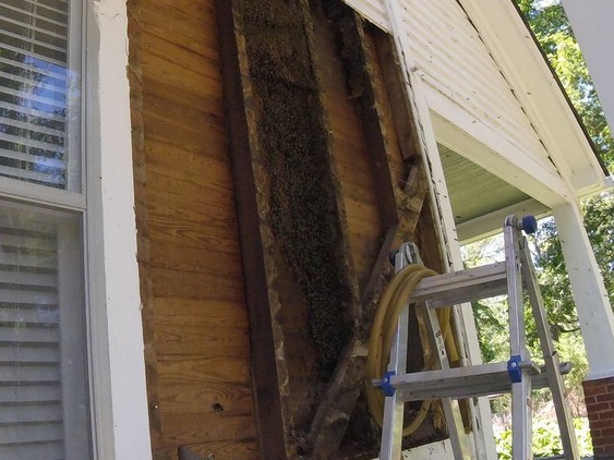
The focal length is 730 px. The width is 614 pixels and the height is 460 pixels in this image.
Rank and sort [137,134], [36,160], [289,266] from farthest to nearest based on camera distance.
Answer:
[289,266] > [137,134] > [36,160]

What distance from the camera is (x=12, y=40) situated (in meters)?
1.76

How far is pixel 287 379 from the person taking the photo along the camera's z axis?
7.20 feet

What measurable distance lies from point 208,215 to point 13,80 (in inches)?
30.1

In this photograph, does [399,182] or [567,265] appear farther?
[567,265]

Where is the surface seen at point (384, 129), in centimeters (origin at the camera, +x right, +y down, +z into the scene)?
(34, -45, 328)

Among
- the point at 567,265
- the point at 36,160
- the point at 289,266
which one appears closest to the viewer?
the point at 36,160

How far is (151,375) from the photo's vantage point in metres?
1.82

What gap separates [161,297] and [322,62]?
5.04ft

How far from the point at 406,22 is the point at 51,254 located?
9.45 feet

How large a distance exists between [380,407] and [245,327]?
1.86ft

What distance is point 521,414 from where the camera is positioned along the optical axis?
206 cm

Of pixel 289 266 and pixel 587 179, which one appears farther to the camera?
pixel 587 179

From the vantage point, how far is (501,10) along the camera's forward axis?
5.46 metres

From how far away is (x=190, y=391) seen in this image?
2013 millimetres

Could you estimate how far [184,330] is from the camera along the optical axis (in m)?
2.05

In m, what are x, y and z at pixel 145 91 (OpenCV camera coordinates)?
(-0.50, -0.43, 2.20)

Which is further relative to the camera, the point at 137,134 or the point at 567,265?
the point at 567,265

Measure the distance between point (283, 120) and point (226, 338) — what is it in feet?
2.90

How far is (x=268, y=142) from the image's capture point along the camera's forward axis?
2.54 meters

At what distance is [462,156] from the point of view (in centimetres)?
506

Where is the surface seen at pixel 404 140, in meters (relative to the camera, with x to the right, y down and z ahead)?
(0.44, -0.42, 3.40)

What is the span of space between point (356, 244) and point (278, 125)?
1.97ft
